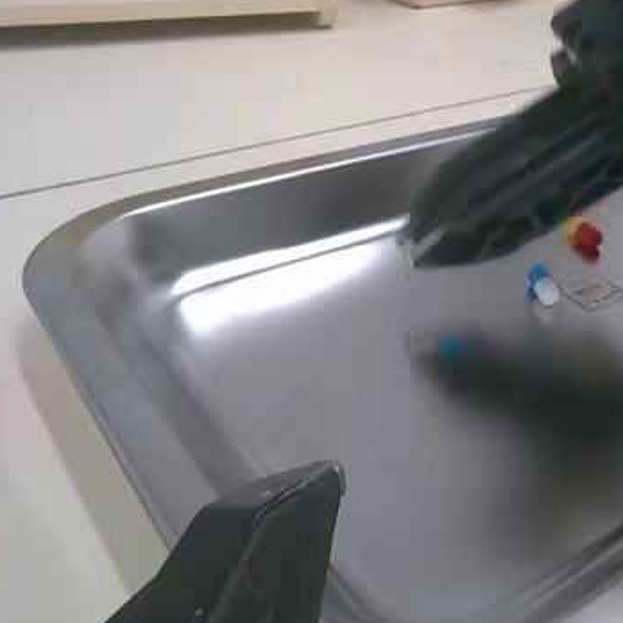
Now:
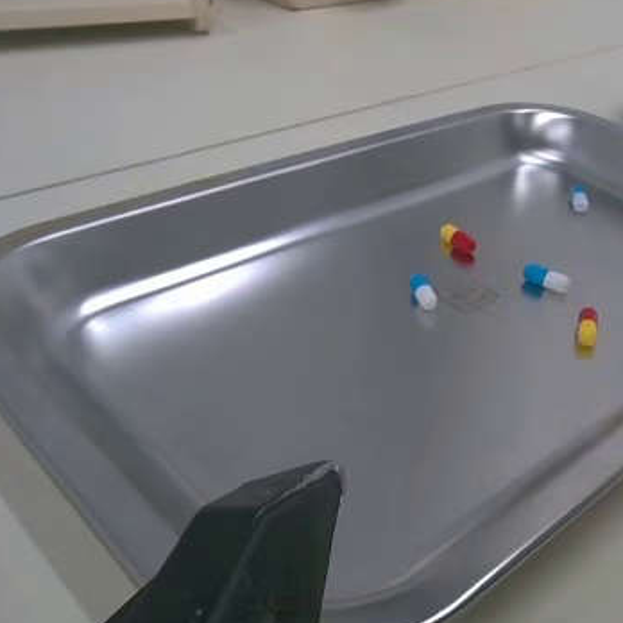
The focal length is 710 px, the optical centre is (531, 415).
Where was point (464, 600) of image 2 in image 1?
out of view
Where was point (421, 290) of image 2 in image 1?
[541, 283]
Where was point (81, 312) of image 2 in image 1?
[178, 288]
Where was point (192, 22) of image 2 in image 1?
[316, 16]
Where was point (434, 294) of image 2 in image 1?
[555, 288]
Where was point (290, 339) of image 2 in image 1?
[395, 329]
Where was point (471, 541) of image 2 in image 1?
[605, 585]
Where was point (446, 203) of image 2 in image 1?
hidden
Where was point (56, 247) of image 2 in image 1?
[158, 219]
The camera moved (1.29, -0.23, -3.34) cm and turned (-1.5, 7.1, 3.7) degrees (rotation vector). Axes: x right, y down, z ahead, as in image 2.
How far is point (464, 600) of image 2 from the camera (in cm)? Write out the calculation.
Match in image 1: out of view, so can't triangulate
Depth by eye: about 14.9 cm
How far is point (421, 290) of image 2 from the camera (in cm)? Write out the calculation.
Match in image 1: (541, 283)
Lens distortion: small
Without the rotation = (541, 283) rotated by (1.5, -7.1, -3.7) degrees = (443, 265)
Parallax in y = 265 - 290 = -25 px
Pixels from centre = 265 - 415 = -150 px
Depth = (focal length * move down - pixels from centre * move ahead) / parallax = (710 * (-0.23) - (-150) * (-3.34)) / (-25) = (-163.3 - 501) / (-25) = -664.3 / (-25) = 26.6 cm
